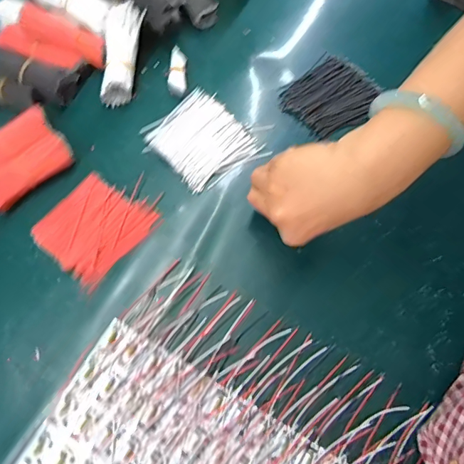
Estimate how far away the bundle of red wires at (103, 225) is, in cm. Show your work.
Endpoints: (57, 261), (142, 176)
Physical span ≈ 11.9 cm
Span in pixels = √((142 - 57)² + (261 - 176)²) = 120 px
Focal length ≈ 420 px
Depth = focal length · physical span / span in pixels = 420 · 11.9 / 120 = 41.6 cm
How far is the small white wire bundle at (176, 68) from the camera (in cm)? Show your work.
Endpoints: (177, 45), (177, 96)
Physical span ≈ 5.6 cm
Span in pixels = 96 - 45 = 51 px
Depth = focal length · physical span / span in pixels = 420 · 5.6 / 51 = 46.1 cm
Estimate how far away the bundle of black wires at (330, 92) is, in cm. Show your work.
Endpoints: (303, 74), (364, 122)
Physical span ≈ 8.7 cm
Span in pixels = √((364 - 303)² + (122 - 74)²) = 78 px
Depth = focal length · physical span / span in pixels = 420 · 8.7 / 78 = 46.8 cm
